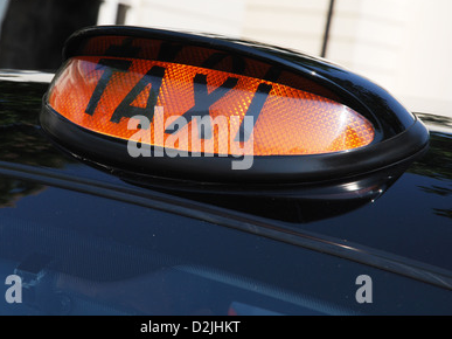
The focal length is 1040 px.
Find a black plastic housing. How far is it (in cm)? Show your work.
Pixel: (262, 170)
Opposite edges: (44, 110), (426, 135)
Size in pixels = √((426 − 44)² + (135 − 110)²) = 383 px
True size ≈ 37.8 cm
Depth = focal length × true size ÷ size in pixels = 1040 × 37.8 ÷ 383 = 102.6 cm
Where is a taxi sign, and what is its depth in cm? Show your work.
Pixel: (220, 110)
Opposite edges: (51, 89), (426, 135)
Size in pixels = √((426 − 51)² + (135 − 89)²) = 378 px
True size ≈ 37.1 cm
Depth = focal length × true size ÷ size in pixels = 1040 × 37.1 ÷ 378 = 102.1 cm
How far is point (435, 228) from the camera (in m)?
0.972
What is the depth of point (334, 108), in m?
1.014
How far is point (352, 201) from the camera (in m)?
0.996
